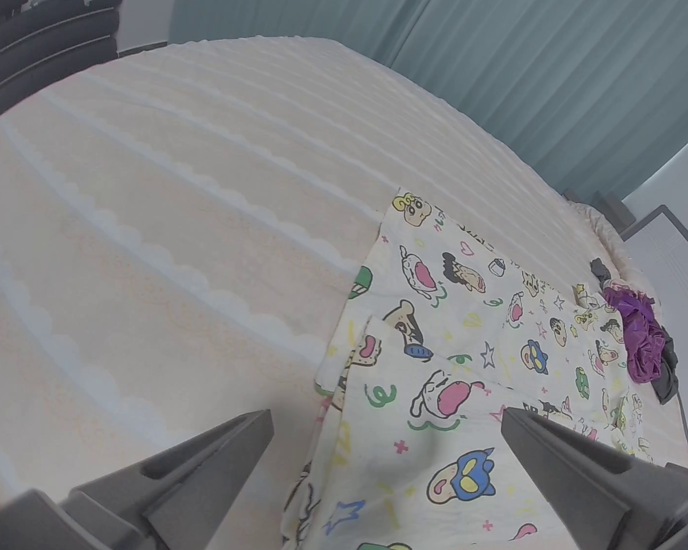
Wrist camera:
### Tell me the distance from the viewpoint to the surface at (278, 388).
a. 5.1 inches b. 3.1 inches c. 1.9 inches
a

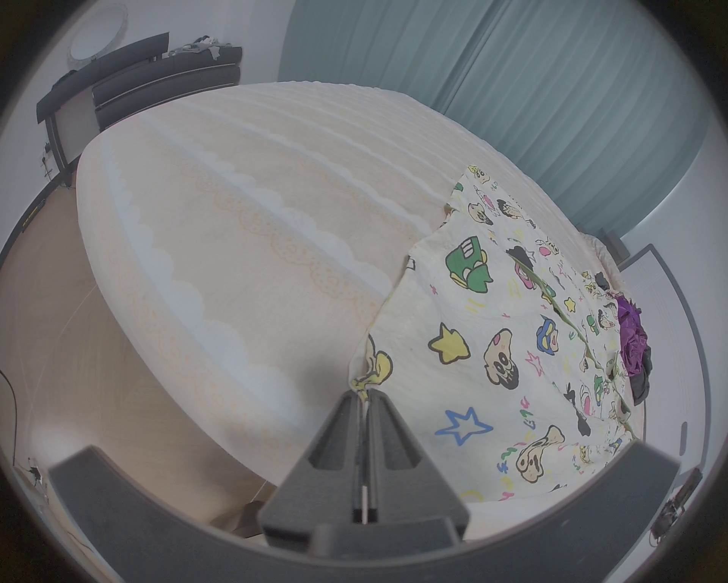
### Tell me the distance from the viewpoint to the surface at (247, 220).
a. 6.8 inches b. 2.5 inches c. 4.1 inches d. 1.5 inches
c

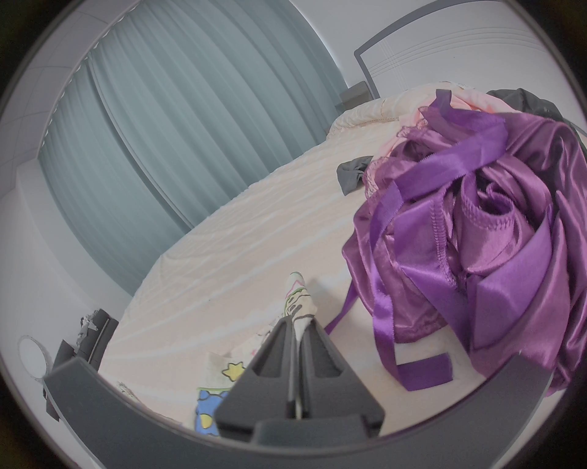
### Tell me the distance from the viewpoint to the surface at (185, 170).
a. 21.4 inches b. 75.0 inches c. 140.5 inches d. 40.0 inches
d

